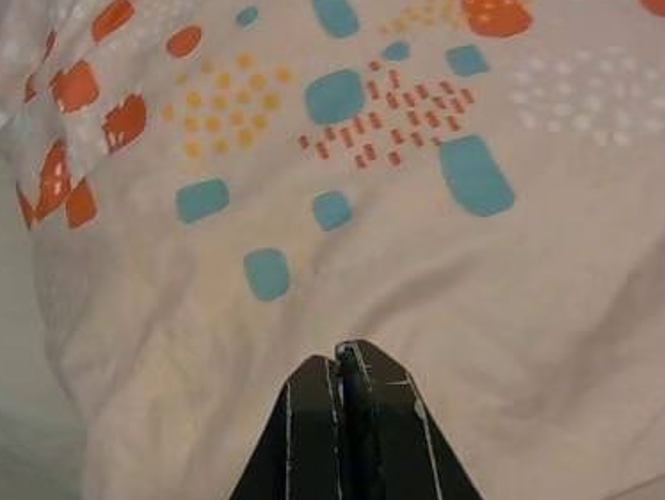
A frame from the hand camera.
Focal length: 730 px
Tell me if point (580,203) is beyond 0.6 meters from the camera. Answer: No
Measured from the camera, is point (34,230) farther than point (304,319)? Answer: Yes
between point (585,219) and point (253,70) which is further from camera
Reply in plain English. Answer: I think point (253,70).
